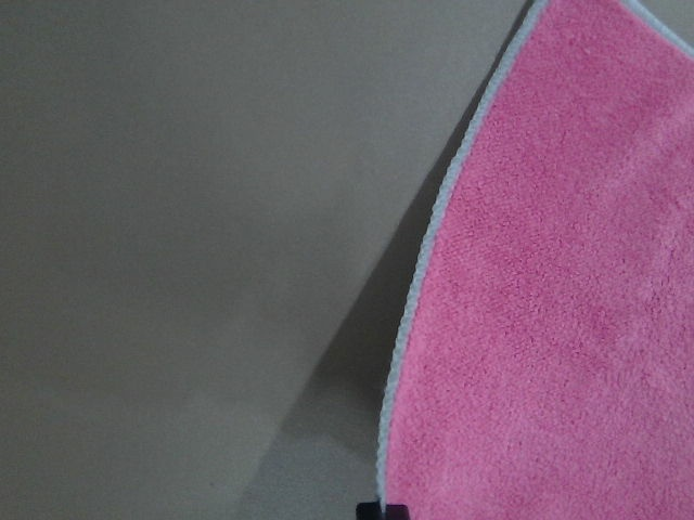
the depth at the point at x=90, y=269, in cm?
18 cm
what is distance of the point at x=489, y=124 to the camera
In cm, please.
21 cm
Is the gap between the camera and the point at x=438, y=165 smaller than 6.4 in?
No
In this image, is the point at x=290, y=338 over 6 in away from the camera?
Yes
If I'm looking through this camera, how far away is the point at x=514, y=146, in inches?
9 in
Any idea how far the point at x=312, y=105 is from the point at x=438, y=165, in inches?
2 in
